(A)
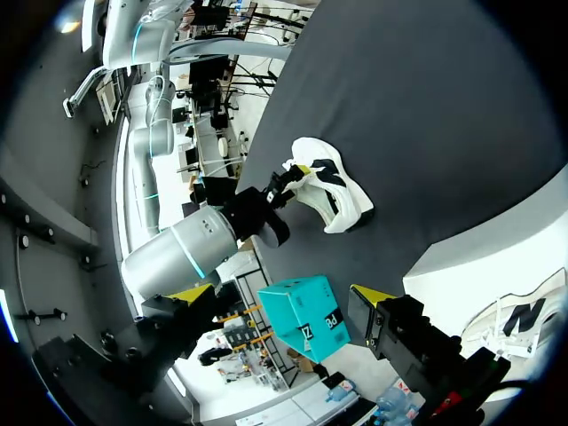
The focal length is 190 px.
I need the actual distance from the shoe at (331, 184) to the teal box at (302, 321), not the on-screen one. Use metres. 0.420 m
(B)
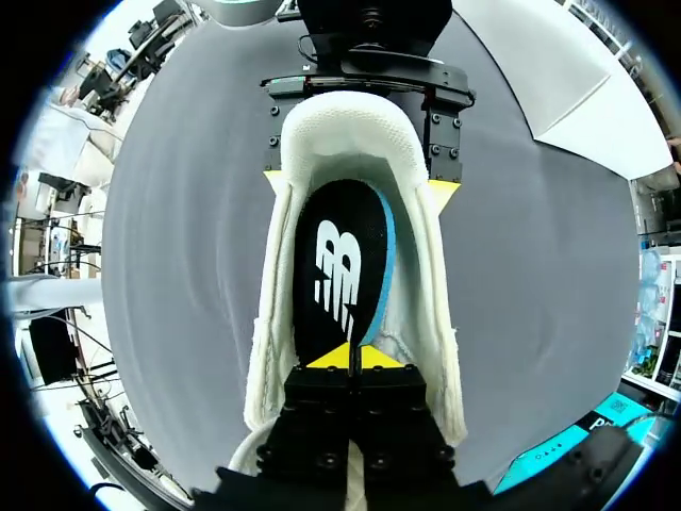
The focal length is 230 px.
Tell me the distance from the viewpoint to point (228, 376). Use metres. 0.173 m
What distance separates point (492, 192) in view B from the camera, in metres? 0.160 m
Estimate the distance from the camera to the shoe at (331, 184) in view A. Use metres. 0.387 m
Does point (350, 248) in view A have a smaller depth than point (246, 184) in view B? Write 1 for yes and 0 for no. 0
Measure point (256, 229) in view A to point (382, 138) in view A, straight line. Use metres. 0.307 m
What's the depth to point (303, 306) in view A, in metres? 0.540 m
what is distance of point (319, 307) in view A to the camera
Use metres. 0.559 m
